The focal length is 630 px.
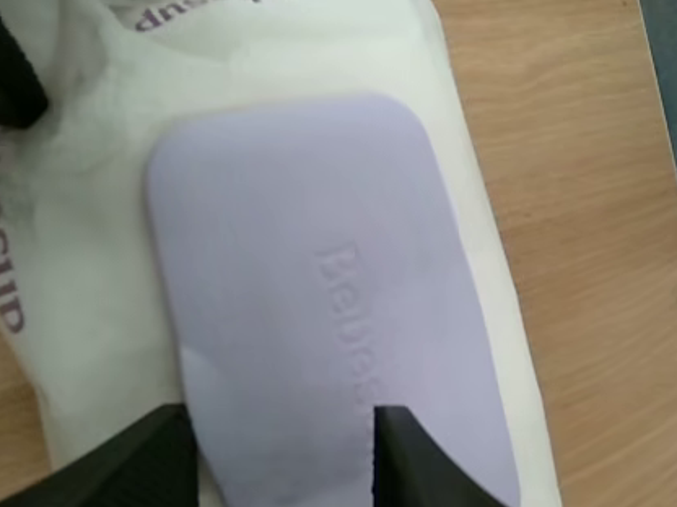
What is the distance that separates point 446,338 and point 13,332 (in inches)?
3.58

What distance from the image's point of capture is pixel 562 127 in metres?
0.267

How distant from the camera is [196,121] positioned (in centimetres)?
12.7

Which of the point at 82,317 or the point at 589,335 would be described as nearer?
the point at 82,317

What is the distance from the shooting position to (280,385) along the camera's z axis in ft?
0.419

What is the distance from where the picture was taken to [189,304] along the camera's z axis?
4.80 inches

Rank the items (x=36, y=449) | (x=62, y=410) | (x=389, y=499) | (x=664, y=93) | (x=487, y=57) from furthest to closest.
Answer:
(x=664, y=93)
(x=487, y=57)
(x=36, y=449)
(x=62, y=410)
(x=389, y=499)

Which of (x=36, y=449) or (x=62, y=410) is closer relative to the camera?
(x=62, y=410)

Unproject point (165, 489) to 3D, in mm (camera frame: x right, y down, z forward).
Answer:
(-28, 38, 102)

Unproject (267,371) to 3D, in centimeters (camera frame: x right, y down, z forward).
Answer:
(-1.4, 2.4, 12.7)

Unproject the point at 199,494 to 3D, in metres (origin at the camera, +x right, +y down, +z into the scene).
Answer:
(-0.027, 0.047, 0.124)

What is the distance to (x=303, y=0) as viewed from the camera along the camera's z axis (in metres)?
0.151

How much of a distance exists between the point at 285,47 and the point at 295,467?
0.091 m

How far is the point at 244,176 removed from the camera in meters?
0.129

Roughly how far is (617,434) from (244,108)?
22.4cm

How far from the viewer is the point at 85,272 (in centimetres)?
12.0

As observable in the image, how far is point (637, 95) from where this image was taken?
0.945ft

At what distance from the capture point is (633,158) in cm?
28.4

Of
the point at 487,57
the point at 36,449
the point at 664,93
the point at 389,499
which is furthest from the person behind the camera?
the point at 664,93

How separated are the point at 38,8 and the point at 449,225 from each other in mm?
98

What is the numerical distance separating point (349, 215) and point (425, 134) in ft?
0.097

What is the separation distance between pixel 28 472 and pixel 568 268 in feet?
0.687

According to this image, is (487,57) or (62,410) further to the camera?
(487,57)
